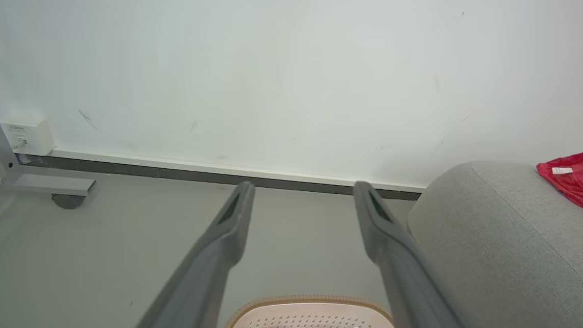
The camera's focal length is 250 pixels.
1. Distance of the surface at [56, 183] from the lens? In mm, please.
581 mm
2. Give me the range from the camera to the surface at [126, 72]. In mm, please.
595 mm
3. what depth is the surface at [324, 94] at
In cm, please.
67.2 cm
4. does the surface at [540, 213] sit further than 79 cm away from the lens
no
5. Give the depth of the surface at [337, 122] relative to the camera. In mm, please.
726 mm
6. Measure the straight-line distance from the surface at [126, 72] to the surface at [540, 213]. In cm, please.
91.3 cm
